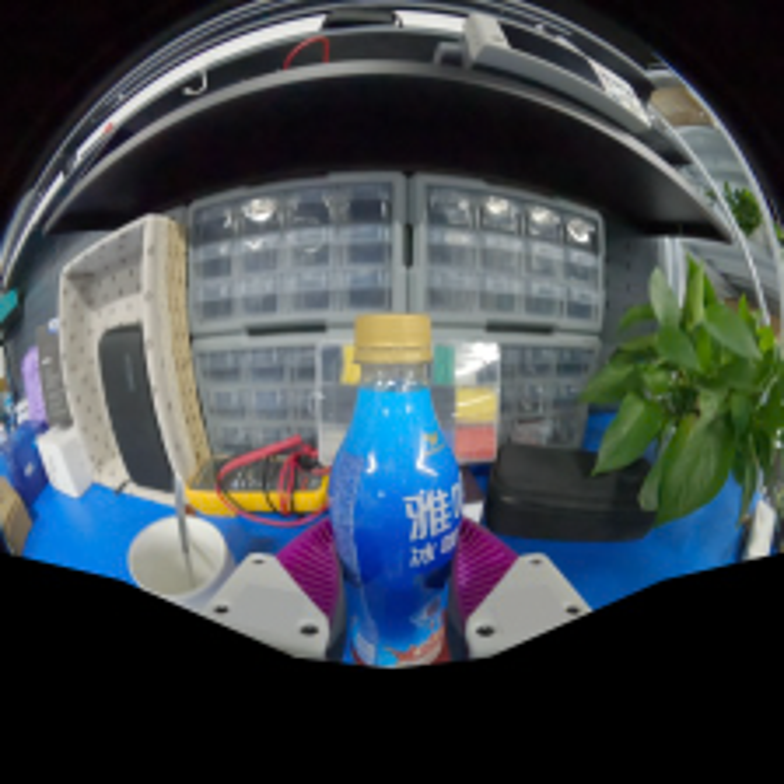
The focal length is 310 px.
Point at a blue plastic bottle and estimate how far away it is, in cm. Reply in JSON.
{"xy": [397, 495], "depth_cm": 9.1}
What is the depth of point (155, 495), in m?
0.30
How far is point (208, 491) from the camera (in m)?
0.29
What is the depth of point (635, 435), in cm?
21.7
